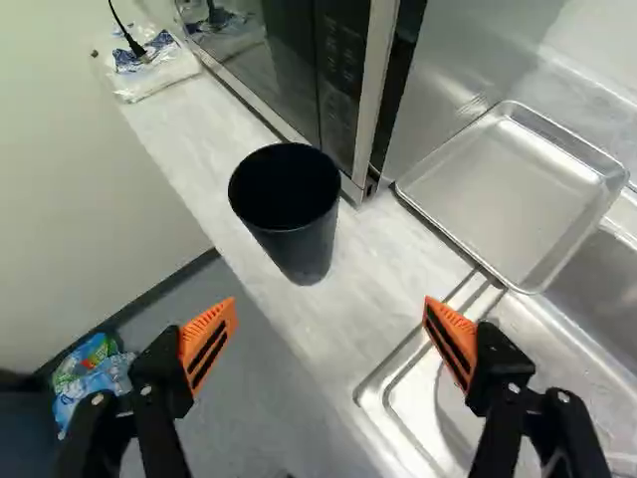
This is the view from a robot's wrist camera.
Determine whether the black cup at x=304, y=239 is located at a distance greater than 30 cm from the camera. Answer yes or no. no
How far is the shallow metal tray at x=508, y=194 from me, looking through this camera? 37.8 cm
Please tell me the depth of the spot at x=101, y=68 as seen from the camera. 47.3 cm
